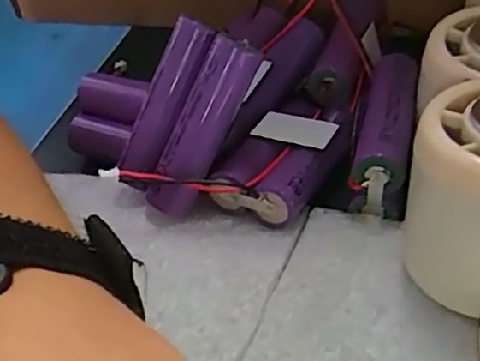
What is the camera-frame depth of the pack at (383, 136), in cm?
24.8
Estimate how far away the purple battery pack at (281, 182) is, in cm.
25.0
